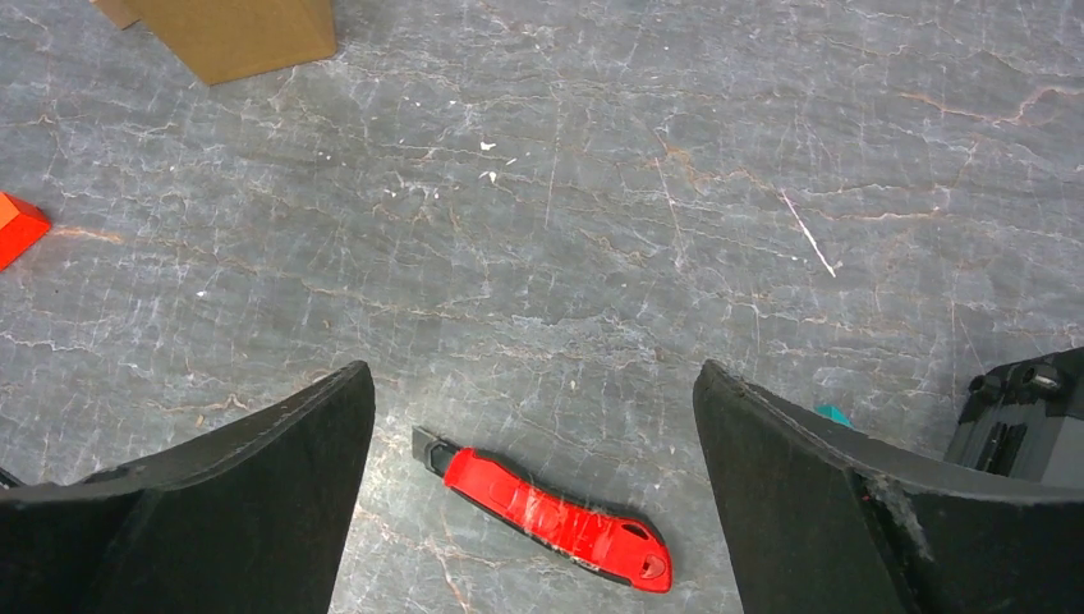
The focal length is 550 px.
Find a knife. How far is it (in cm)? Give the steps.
Pixel: (542, 514)
Opposite edges: (415, 459), (672, 569)
Span in the image = sqrt((672 - 415)^2 + (569 - 459)^2) = 280 px
Actual span: about 16.6 cm
Distance = focal length * actual span / span in the image = 550 * 16.6 / 280 = 32.6 cm
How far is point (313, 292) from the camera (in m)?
0.383
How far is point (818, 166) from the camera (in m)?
0.383
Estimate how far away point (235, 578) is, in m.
0.081
